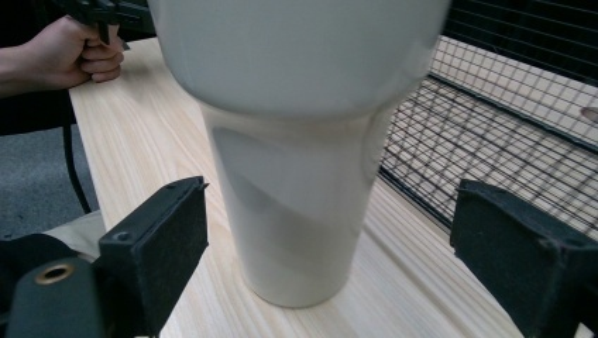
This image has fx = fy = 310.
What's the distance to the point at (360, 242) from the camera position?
22.6 cm.
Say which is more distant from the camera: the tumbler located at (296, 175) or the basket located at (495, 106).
The basket.
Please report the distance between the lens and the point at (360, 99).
8.9 cm.
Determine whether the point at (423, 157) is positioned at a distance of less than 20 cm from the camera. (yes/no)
No.
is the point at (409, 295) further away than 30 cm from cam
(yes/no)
No.
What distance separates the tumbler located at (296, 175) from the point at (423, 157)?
22.5 cm.
